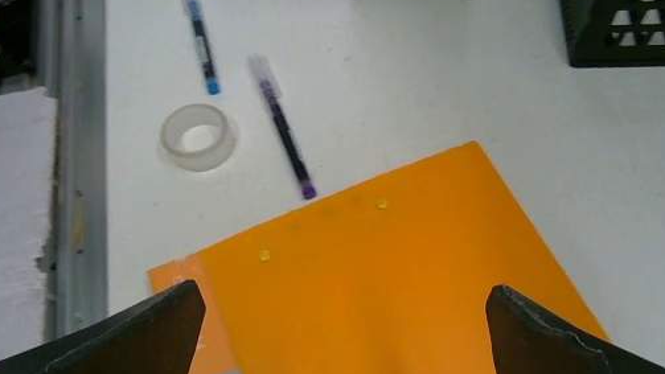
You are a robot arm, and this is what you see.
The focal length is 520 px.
With the camera unmoved, the horizontal direction the tape roll must move in to be centred is right.
The tape roll at (193, 116) is offset from the pen at (261, 68), in the camera's directions, by 46 mm to the left, 47 mm down and 29 mm back.
